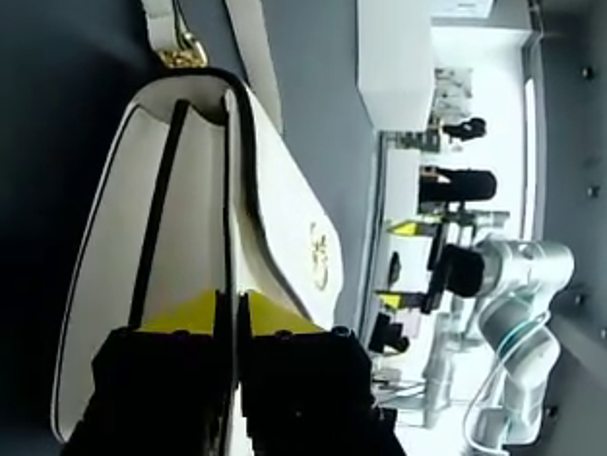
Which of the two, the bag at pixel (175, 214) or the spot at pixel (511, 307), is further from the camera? The spot at pixel (511, 307).
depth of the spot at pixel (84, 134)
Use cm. 12.4 centimeters.
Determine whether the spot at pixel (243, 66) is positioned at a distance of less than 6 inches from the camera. No.
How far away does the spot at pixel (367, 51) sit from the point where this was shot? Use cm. 72.1 centimeters.
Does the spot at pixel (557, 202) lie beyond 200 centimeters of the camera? Yes.
